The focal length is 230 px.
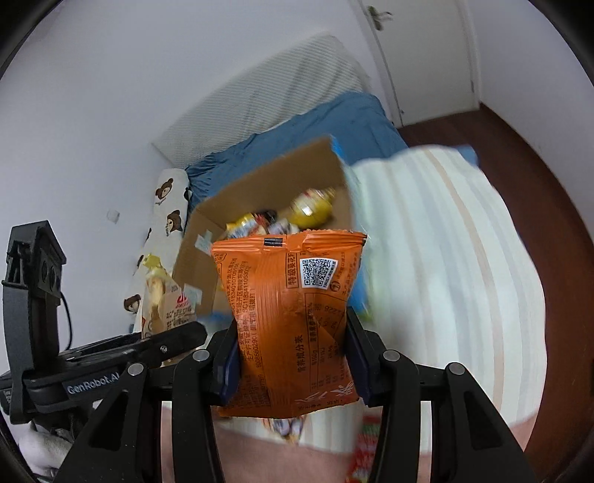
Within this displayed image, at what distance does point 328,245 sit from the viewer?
9.5 centimetres

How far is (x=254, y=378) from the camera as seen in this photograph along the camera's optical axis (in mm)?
88

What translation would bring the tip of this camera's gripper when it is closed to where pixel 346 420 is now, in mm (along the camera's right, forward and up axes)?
(64, 94, -173)

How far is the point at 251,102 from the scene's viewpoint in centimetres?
131.6

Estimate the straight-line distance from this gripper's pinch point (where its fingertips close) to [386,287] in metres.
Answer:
0.182

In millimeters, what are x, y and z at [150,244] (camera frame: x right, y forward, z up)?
(-861, 1193, 36)

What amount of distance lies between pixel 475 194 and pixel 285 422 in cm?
41.5

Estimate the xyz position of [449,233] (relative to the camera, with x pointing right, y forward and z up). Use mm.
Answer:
(198, 244, 22)

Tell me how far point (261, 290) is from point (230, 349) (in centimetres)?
2.7

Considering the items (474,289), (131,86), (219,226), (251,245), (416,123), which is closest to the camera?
(251,245)

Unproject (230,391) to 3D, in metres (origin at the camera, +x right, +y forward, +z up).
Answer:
(-0.023, 0.070, -0.050)

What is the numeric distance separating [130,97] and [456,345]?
208.6 centimetres

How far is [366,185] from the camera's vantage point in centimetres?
35.9

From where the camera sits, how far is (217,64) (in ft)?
3.549

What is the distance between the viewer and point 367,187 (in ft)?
1.164

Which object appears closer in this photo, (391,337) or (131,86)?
(391,337)

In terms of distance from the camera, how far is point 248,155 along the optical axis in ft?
4.513

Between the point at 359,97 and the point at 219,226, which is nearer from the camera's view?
the point at 219,226

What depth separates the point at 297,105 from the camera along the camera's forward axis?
134.7cm

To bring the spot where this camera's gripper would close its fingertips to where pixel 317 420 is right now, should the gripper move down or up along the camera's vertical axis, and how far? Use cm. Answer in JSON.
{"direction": "down", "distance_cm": 18.3}

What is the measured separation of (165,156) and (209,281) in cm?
163.5

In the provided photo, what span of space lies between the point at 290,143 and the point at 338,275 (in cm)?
131.2

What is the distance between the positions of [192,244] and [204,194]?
105.4cm

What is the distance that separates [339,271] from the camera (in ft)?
0.306

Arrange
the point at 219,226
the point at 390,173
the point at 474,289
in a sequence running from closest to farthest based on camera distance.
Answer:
the point at 474,289 → the point at 390,173 → the point at 219,226

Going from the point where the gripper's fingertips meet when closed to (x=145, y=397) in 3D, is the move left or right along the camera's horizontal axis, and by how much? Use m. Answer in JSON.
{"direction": "left", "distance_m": 0.050}

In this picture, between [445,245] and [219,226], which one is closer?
[445,245]
